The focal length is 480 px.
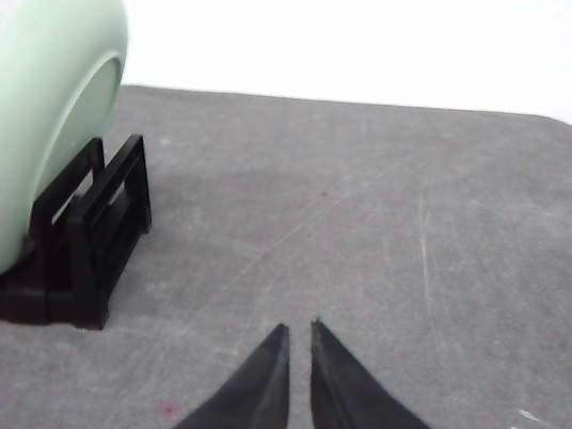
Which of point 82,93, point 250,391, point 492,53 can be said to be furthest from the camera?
point 492,53

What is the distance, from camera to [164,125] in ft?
1.909

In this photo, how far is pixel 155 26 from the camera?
66.8cm

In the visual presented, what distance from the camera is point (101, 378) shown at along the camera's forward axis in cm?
26.4

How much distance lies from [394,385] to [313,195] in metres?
0.223

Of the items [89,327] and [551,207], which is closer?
[89,327]

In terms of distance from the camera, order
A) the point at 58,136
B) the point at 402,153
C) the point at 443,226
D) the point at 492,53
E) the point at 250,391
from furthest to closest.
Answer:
the point at 492,53 > the point at 402,153 > the point at 443,226 > the point at 58,136 > the point at 250,391

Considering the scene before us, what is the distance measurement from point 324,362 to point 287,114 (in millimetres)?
572

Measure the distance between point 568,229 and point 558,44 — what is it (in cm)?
36.1

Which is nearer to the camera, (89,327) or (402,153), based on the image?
(89,327)

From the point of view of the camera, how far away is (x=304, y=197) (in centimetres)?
45.4

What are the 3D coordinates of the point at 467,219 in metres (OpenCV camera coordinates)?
(0.167, 0.004, 0.439)

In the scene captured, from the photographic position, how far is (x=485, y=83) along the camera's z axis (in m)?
0.697

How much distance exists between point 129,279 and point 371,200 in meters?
0.234

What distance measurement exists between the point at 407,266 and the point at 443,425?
0.139m

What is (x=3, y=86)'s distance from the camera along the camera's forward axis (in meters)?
0.212

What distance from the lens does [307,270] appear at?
358 millimetres

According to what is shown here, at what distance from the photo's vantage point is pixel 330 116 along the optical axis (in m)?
0.651

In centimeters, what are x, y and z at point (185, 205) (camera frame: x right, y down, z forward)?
(-8.9, -0.8, 42.7)

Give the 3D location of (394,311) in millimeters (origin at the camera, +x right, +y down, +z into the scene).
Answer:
(74, 66, 326)

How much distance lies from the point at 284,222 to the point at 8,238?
21.6cm

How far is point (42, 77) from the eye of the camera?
223 millimetres

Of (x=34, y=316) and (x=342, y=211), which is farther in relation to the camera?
(x=342, y=211)
